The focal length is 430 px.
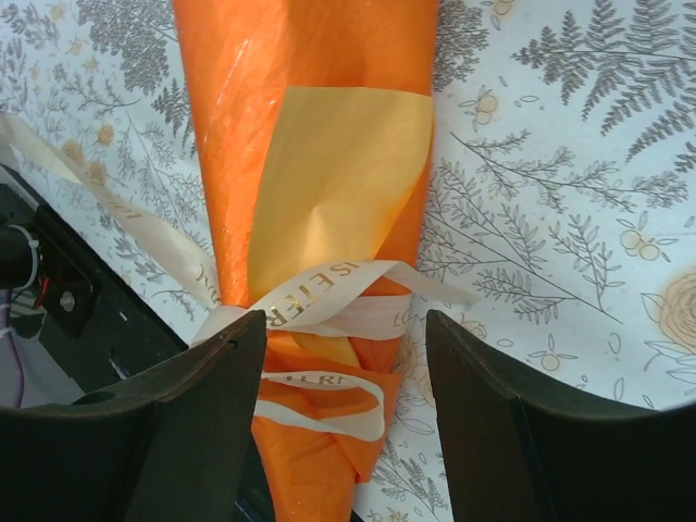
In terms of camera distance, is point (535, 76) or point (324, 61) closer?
point (324, 61)

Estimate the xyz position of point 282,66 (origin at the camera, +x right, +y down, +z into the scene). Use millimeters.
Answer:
(-28, -85, 182)

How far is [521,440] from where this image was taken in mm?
67

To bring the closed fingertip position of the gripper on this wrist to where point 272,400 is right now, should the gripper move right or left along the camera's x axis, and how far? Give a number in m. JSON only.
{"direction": "left", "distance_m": 0.033}

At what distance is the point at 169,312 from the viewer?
363 mm

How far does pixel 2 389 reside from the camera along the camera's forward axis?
49.4cm

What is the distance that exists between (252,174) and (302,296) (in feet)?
0.196

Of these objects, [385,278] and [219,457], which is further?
[385,278]

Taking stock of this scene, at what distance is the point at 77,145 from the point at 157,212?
12.6 cm

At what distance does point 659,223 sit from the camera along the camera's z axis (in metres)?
0.210

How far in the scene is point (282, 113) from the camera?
181 millimetres

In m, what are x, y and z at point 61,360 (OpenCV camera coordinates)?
(-0.299, 0.099, 0.440)

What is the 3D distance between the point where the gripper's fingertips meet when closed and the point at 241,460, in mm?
55

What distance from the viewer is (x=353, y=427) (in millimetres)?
216

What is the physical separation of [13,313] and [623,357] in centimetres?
57.7

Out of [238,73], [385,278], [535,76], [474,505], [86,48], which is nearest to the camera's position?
[474,505]

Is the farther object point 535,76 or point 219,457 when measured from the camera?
point 535,76

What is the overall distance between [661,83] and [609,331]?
0.413 ft

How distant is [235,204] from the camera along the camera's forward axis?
0.640ft

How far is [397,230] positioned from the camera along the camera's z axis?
0.209 m

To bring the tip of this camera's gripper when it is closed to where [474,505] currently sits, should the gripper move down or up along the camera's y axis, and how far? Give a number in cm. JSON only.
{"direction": "down", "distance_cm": 3.3}

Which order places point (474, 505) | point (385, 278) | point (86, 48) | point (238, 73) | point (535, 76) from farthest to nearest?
1. point (86, 48)
2. point (535, 76)
3. point (385, 278)
4. point (238, 73)
5. point (474, 505)

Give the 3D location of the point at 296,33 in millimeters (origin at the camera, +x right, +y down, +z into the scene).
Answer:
(-22, -99, 180)

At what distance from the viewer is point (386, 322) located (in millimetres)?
219

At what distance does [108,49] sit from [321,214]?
322 mm

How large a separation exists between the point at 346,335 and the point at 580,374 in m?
0.132

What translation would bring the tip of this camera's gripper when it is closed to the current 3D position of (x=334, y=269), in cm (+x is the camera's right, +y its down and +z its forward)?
(-0.5, -1.8, 3.8)
